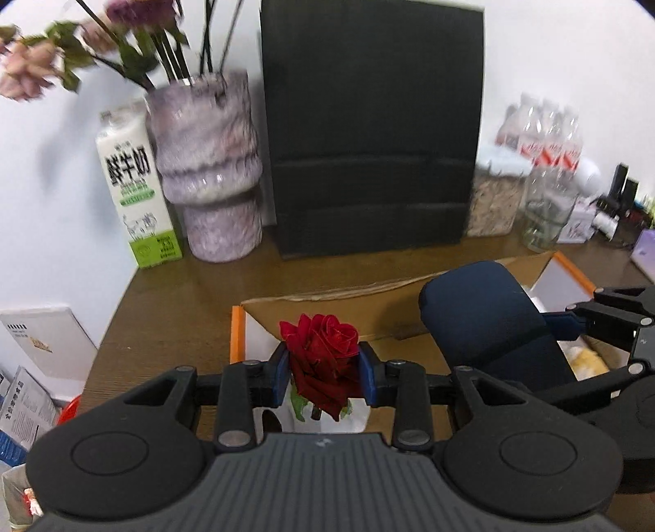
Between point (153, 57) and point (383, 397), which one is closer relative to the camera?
point (383, 397)

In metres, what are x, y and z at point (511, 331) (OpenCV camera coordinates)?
(0.101, 0.031, 0.141)

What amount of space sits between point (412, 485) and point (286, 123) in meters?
0.329

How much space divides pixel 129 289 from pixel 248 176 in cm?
22.7

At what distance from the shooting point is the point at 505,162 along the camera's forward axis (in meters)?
0.340

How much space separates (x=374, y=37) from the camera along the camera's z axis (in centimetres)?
24.8

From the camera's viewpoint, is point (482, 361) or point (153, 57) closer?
point (482, 361)

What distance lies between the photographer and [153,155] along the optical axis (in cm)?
32.0

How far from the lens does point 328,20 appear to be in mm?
236

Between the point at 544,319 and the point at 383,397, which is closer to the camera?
the point at 383,397

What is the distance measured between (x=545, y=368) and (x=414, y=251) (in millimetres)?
286

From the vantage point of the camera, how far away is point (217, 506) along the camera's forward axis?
38 millimetres

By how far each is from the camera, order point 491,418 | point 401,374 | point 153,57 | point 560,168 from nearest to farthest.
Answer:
1. point 491,418
2. point 401,374
3. point 153,57
4. point 560,168

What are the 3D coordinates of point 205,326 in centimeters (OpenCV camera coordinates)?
(-12.8, 5.6, 30.7)

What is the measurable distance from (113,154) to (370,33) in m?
0.332

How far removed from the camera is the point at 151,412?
0.062 meters

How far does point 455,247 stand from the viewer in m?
0.405

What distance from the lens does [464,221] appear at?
388mm

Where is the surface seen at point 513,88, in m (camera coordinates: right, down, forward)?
(0.316, -0.311, 0.368)

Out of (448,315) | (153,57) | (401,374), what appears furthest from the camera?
(153,57)

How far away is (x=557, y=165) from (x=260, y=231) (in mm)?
521

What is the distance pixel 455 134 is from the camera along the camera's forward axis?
0.313 metres

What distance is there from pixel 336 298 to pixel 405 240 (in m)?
0.192
